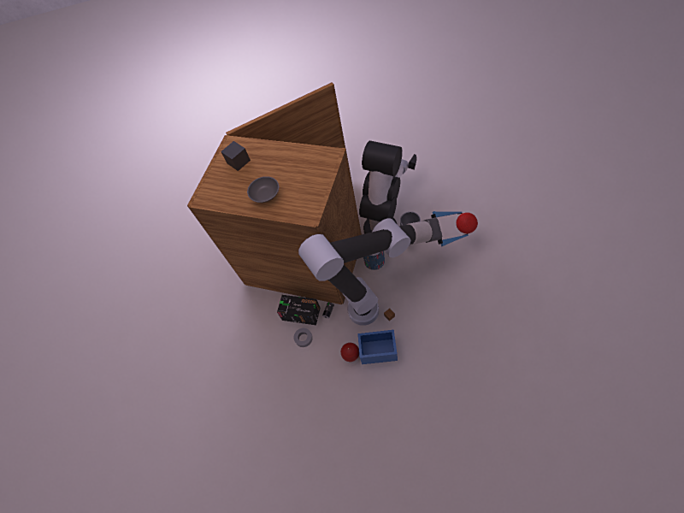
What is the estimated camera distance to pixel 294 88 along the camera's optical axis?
83.90 inches

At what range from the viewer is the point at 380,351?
4.651 ft

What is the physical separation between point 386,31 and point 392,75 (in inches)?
13.71

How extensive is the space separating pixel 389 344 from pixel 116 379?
92.8 centimetres

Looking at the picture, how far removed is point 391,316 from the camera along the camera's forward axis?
4.759 ft

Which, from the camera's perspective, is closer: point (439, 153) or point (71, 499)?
point (71, 499)

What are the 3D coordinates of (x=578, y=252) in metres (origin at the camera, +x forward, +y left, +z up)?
(1.499, -0.801, 0.013)

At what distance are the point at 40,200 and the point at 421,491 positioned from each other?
1.97m

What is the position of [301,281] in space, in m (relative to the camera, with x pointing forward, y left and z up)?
(1.444, 0.133, -0.082)

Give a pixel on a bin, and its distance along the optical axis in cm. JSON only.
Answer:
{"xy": [377, 347], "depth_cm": 142.6}

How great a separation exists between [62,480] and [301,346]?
0.83 metres

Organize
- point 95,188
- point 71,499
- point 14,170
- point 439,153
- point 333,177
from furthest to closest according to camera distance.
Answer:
point 14,170
point 95,188
point 439,153
point 71,499
point 333,177

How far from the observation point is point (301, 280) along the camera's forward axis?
143.1 centimetres

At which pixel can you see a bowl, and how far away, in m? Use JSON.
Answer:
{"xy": [262, 189], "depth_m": 1.197}

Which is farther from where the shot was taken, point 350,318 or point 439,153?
point 439,153

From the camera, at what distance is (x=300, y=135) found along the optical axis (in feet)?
4.83

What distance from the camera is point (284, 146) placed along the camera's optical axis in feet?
4.17

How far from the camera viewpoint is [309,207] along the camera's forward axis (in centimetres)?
114.9

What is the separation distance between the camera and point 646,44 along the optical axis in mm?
1955

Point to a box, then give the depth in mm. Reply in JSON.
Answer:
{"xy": [298, 309], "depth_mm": 1454}
